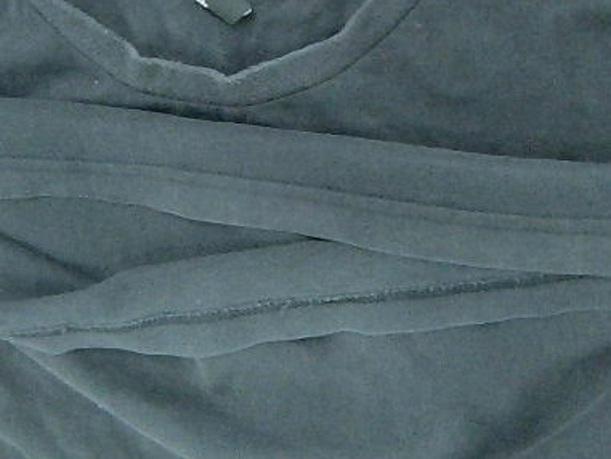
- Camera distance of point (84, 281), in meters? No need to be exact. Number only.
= 0.34
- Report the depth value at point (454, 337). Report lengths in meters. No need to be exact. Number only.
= 0.32
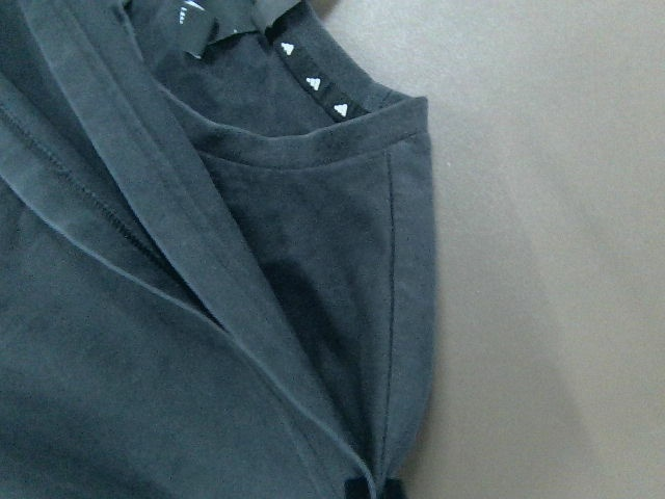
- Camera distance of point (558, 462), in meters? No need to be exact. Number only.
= 0.18
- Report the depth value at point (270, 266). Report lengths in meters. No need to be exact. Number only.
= 0.20
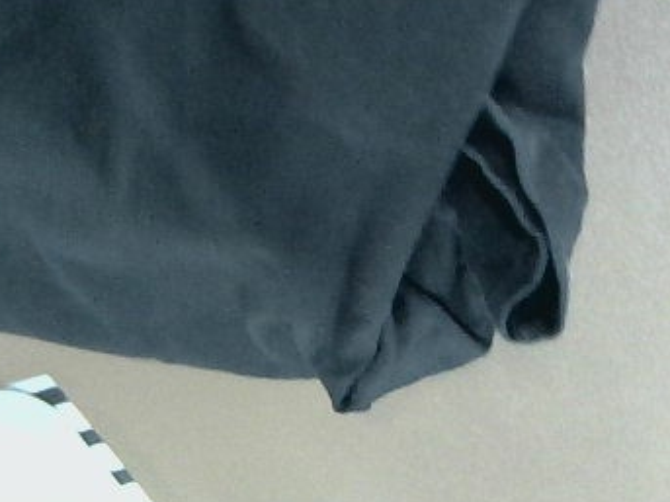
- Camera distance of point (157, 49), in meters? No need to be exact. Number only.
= 0.20
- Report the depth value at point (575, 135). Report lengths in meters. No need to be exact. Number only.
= 0.21
